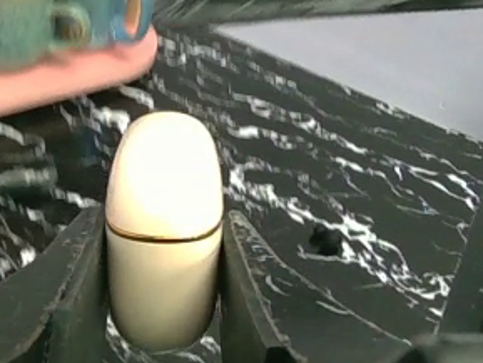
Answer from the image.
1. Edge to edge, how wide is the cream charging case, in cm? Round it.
2
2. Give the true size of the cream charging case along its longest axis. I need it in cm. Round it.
5
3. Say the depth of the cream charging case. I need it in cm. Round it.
12
